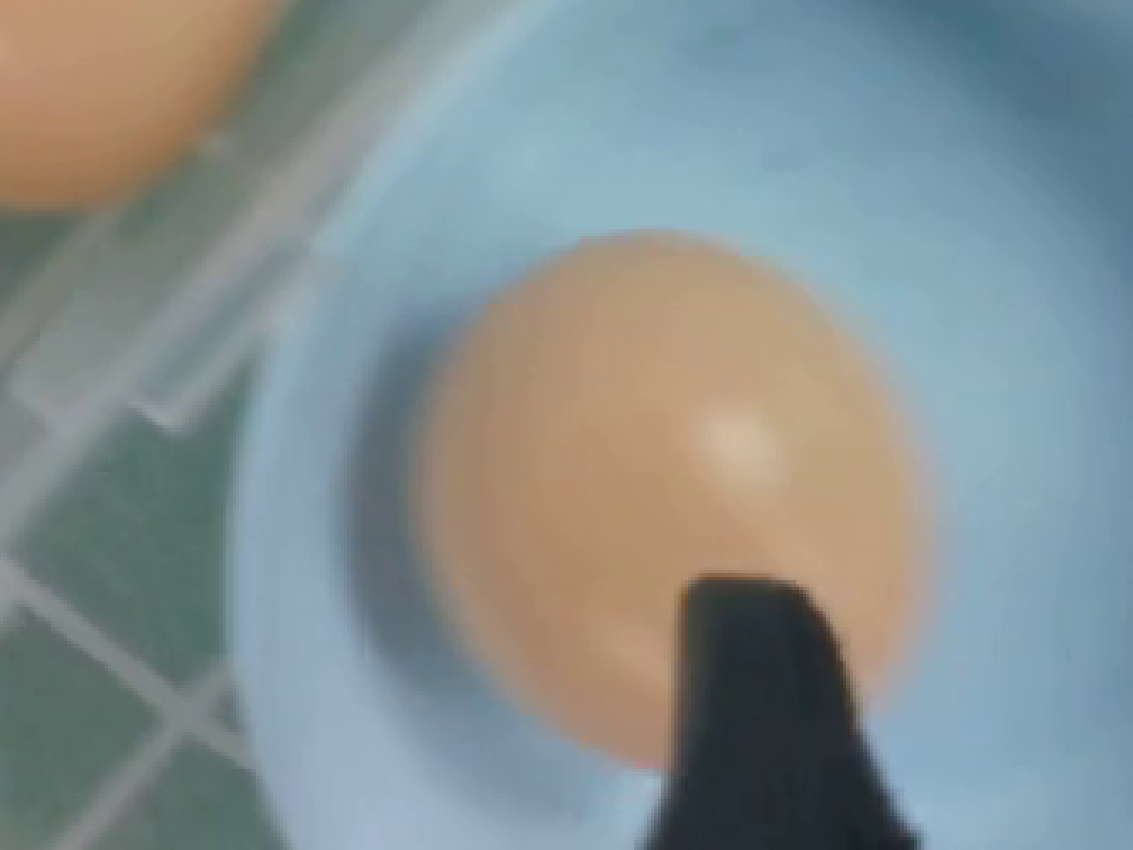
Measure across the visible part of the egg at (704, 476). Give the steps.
True span ≈ 4.4 cm
Edges: (434, 570), (896, 411)
Span in pixels = √((896 - 434)² + (570 - 411)²) = 489 px
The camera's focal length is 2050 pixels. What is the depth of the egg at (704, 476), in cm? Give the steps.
Distance from the camera = focal length × true span / span in pixels = 2050 × 4.4 / 489 = 18.4 cm
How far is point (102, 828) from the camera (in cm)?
23.7
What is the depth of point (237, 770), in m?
0.23
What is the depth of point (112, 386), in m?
0.22
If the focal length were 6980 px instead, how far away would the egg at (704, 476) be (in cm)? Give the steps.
Distance from the camera = focal length × true span / span in pixels = 6980 × 4.4 / 489 = 62.8 cm
